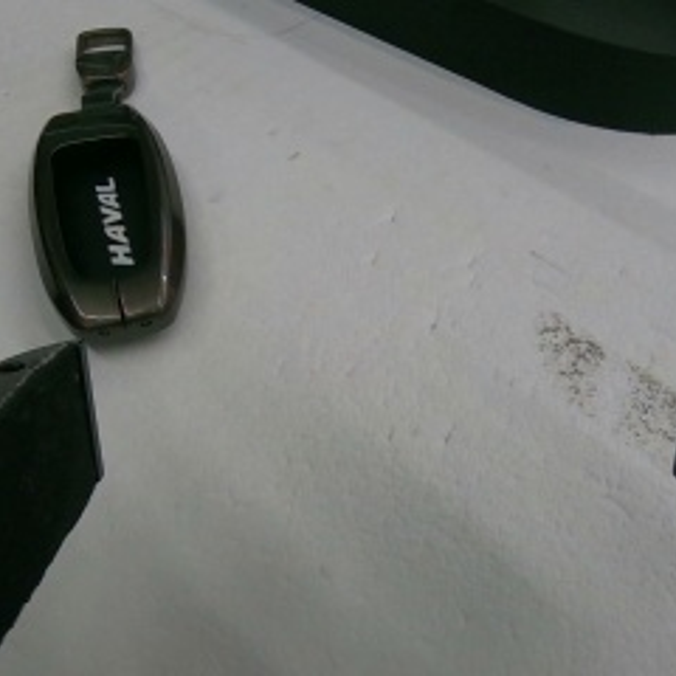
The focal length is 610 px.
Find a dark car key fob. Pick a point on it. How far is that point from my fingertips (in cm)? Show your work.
Where the fingertips would meet: at (368, 373), depth ≈ 11.2 cm
Dark car key fob: at (108, 209), depth ≈ 17.3 cm
Ahead = object depth − fingertip depth = 17.3 − 11.2 = 6.1 cm
Right of the fingertips ≈ -6.9 cm
Down from the fingertips ≈ -4.3 cm
Distance = √(ahead² + right² + down²) = √(6.1² + (-6.9)² + (-4.3)²) = 10.2 cm
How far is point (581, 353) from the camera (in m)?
0.161
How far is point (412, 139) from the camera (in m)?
0.213
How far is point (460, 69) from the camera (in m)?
0.236
